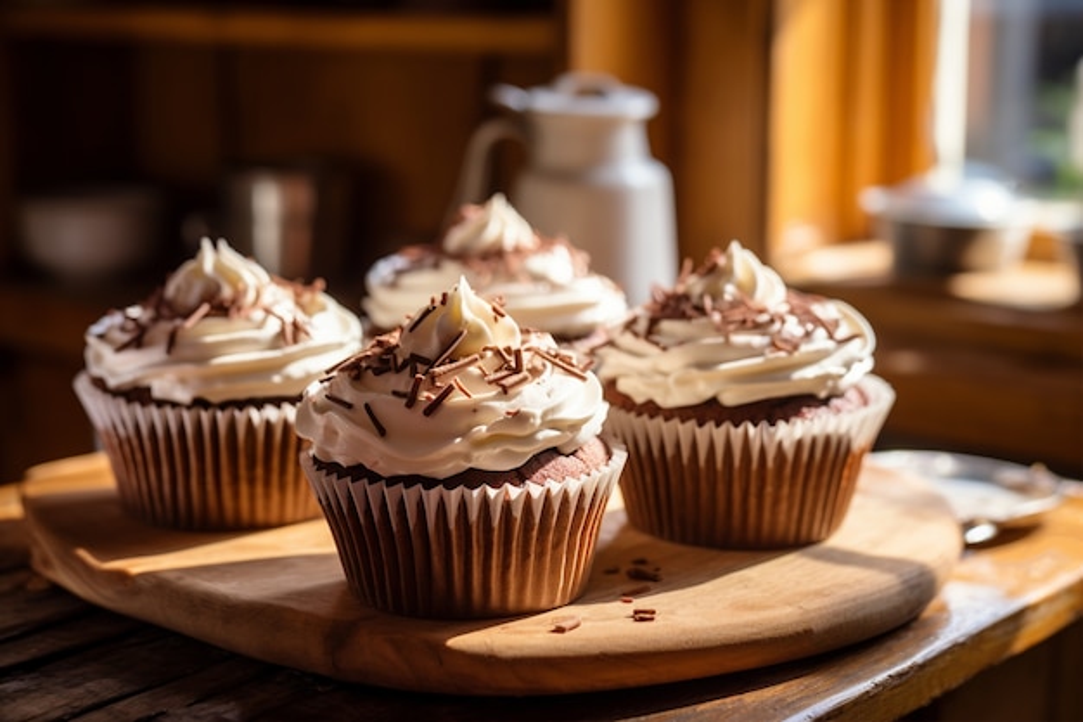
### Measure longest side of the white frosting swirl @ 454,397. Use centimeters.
The longest side of the white frosting swirl @ 454,397 is approximately 6.8 cm.

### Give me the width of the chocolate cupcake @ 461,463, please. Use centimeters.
The span of the chocolate cupcake @ 461,463 from edge to edge is 7.0 cm.

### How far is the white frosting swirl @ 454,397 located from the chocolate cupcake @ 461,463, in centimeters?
The straight-line distance between the white frosting swirl @ 454,397 and the chocolate cupcake @ 461,463 is 1.5 cm.

